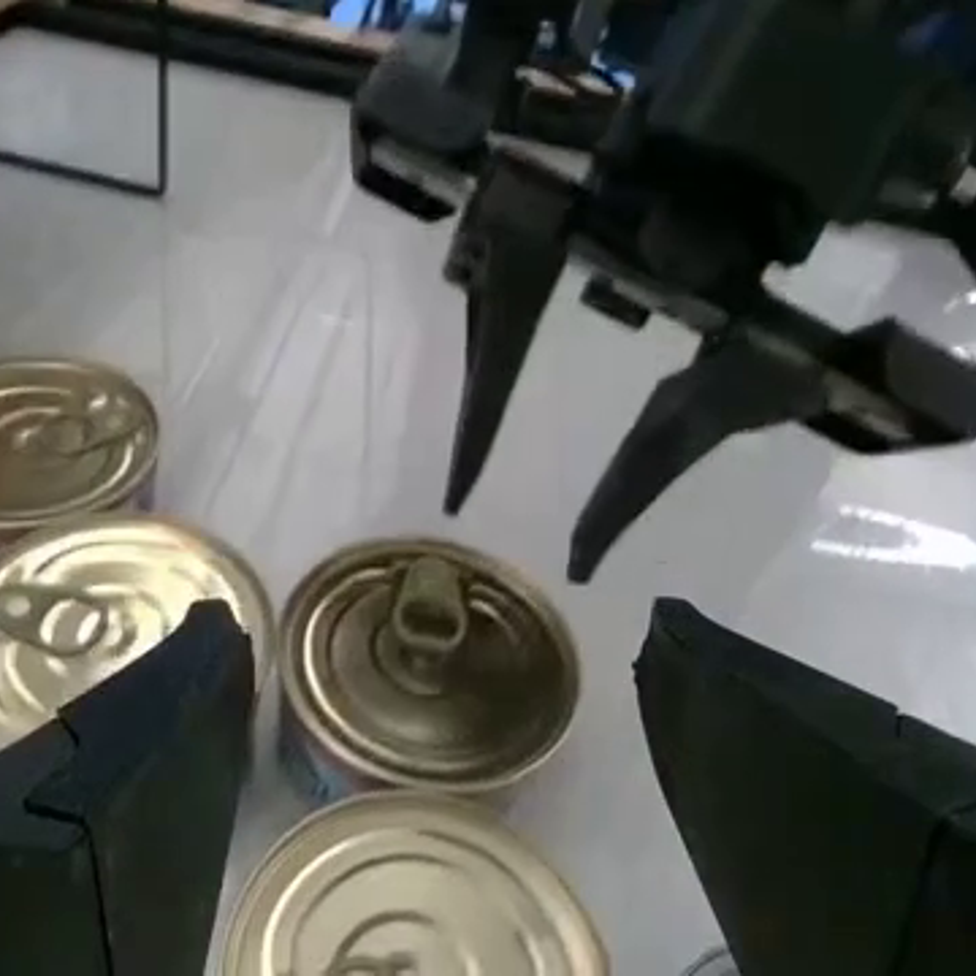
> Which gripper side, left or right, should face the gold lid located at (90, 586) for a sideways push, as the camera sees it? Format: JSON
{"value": "left"}
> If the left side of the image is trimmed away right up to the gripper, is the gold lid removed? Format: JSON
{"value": "yes"}
